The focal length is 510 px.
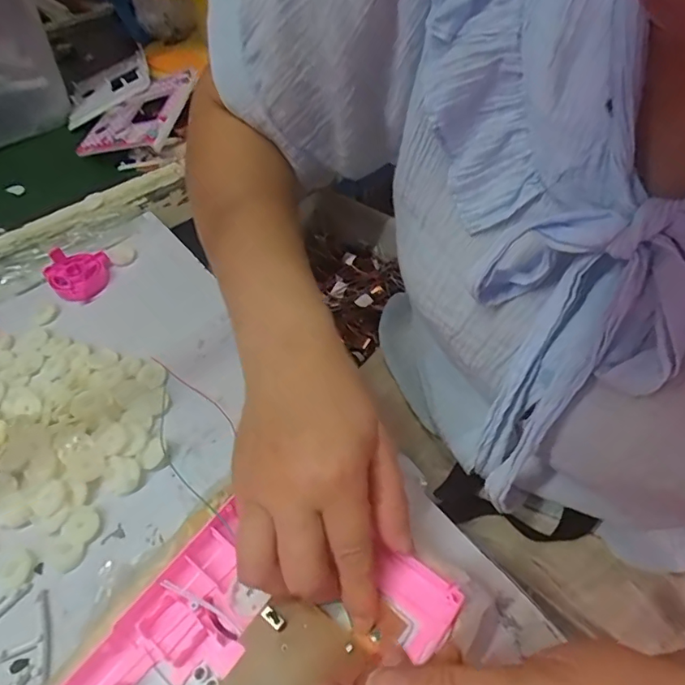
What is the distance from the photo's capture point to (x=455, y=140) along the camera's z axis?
252mm

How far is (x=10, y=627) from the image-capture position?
29.5 centimetres

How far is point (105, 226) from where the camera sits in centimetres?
51.9

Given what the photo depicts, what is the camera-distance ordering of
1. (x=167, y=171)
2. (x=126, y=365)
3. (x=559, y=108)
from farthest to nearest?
(x=167, y=171), (x=126, y=365), (x=559, y=108)

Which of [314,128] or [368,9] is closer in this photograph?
[368,9]

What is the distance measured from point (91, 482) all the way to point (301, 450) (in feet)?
0.614

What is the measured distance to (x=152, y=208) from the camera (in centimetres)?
54.2

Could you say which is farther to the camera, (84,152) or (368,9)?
(84,152)

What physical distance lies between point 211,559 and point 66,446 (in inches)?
5.61

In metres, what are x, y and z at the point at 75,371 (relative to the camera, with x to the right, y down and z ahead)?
(-0.212, 0.023, 0.408)

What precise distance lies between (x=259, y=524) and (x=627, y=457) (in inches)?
7.18

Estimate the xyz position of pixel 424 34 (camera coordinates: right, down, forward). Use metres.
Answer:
(0.039, -0.145, 0.242)

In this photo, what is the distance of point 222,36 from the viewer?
1.083 feet

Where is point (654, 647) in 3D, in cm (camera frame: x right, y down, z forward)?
(20.5, 20.0, 33.7)

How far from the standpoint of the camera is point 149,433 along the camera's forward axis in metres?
0.369

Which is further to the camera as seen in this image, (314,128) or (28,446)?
(28,446)

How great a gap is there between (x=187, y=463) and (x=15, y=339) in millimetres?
204

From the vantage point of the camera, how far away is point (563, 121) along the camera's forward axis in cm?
20.6

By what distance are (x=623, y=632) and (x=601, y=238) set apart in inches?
11.01

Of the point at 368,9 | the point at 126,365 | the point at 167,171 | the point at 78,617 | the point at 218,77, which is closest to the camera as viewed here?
the point at 368,9

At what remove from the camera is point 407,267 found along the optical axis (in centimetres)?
32.0

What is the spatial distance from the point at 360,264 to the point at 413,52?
0.670 m

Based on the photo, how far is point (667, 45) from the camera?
7.26 inches
